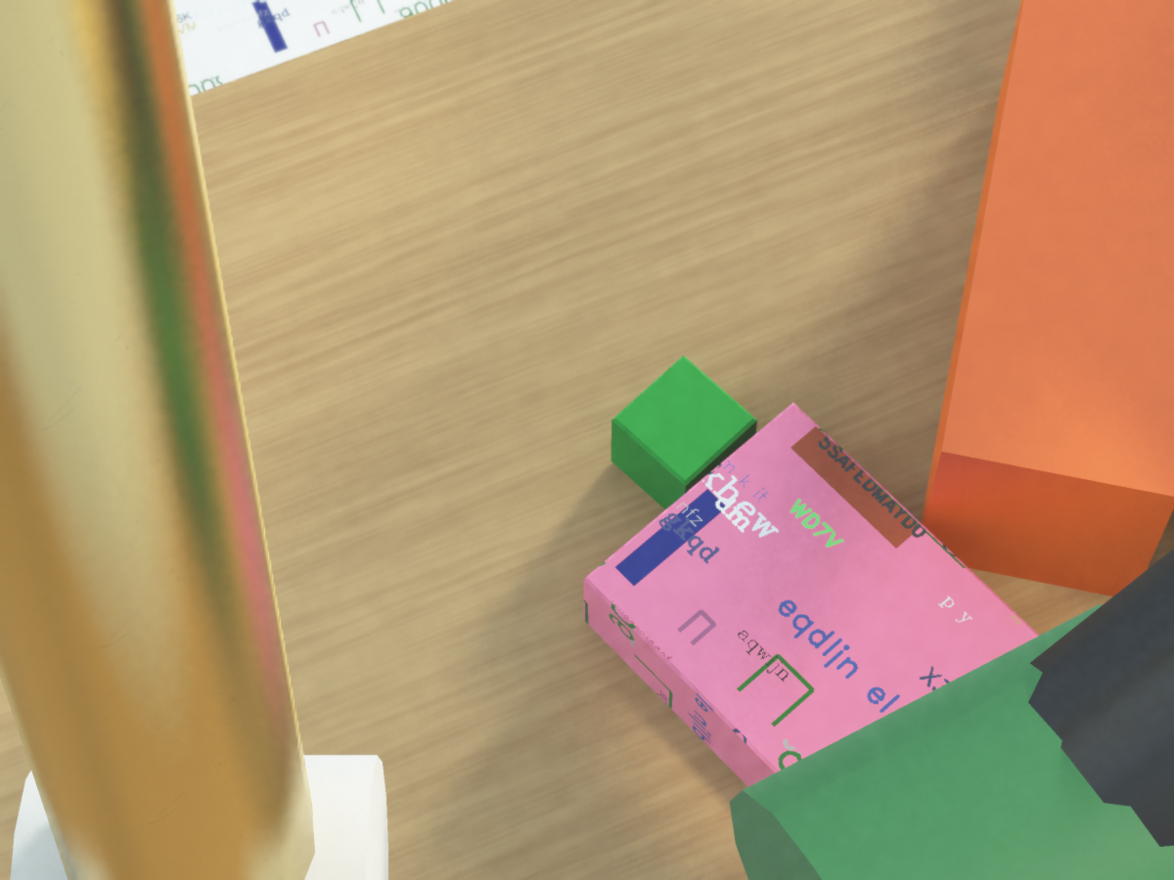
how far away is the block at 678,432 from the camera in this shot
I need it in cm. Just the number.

71.3

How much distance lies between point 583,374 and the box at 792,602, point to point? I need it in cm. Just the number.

9.7

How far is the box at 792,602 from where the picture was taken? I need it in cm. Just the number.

69.1

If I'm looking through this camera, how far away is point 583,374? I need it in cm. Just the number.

75.0

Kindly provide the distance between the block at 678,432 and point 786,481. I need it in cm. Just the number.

3.0

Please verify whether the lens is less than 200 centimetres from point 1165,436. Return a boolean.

True

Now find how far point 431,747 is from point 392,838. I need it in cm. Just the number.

2.5

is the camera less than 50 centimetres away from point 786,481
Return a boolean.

False

